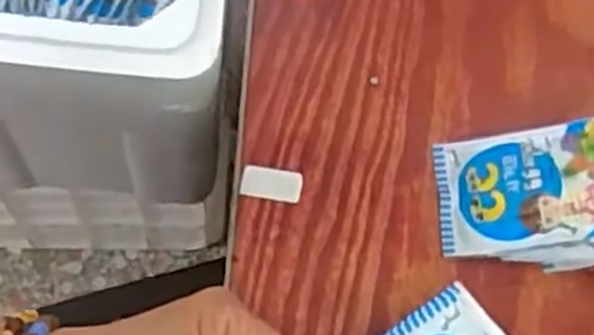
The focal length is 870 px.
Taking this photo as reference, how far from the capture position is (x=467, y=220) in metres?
0.461

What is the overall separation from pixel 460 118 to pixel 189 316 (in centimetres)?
20.7

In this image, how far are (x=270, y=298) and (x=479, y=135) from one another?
148 mm

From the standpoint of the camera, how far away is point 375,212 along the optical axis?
0.470 meters

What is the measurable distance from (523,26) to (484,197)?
112mm

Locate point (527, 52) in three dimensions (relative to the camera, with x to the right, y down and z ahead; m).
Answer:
(0.132, -0.066, 0.504)

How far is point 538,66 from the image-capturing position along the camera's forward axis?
0.504 metres

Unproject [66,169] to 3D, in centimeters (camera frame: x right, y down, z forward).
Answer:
(-16.7, 0.2, 62.1)

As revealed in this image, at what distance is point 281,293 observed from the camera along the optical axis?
0.449 meters

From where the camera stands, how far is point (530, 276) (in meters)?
0.464

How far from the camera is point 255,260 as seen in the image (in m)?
0.455

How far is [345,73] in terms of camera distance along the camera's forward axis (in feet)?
1.630

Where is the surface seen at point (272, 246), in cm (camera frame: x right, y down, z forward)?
(-1.3, 4.2, 45.9)

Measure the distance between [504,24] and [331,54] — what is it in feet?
0.334

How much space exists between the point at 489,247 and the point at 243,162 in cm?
13.8

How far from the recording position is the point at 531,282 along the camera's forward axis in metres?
0.463

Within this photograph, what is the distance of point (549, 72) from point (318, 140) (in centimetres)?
14.1

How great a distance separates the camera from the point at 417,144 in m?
0.486
